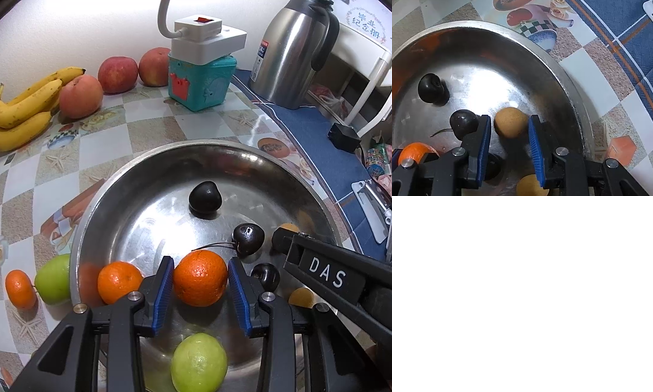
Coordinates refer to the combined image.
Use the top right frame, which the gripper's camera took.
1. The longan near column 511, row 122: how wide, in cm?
2.3
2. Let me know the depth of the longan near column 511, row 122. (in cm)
11.1
